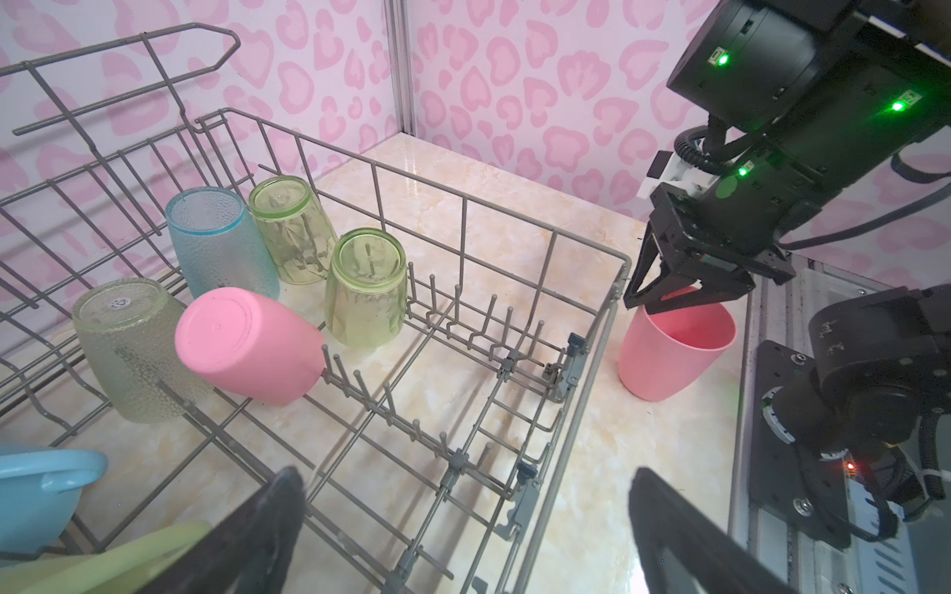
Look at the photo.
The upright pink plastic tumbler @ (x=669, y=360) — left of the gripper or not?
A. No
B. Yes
A. No
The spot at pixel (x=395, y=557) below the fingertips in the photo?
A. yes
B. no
A. yes
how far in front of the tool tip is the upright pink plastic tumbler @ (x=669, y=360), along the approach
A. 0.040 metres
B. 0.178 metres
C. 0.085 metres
B. 0.178 metres
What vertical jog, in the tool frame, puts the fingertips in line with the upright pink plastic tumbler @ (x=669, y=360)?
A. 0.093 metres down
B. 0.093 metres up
A. 0.093 metres down
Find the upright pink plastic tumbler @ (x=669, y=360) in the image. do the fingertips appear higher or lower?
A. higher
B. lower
B. lower
